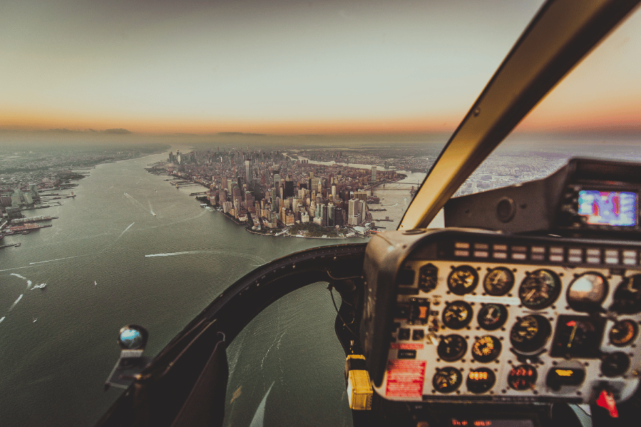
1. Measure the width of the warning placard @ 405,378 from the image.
7.3 centimetres.
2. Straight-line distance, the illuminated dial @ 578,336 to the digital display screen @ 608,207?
21.7 centimetres.
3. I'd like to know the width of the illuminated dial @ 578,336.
9.3 centimetres.
